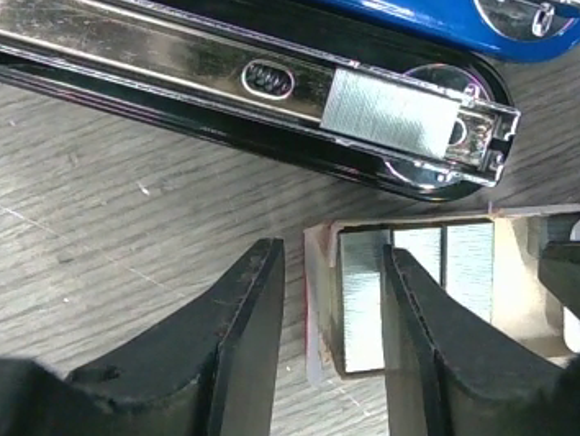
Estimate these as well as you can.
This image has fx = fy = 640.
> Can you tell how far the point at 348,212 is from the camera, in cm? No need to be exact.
It's roughly 16 cm from the lens.
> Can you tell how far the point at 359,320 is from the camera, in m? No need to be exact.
Roughly 0.16 m.
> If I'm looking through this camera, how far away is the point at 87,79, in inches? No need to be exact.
The point at 87,79 sits about 5 in away.
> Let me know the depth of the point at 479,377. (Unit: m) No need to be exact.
0.07 m, roughly.
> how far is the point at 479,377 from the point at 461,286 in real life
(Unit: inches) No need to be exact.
Close to 3 in.
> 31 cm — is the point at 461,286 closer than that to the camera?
yes
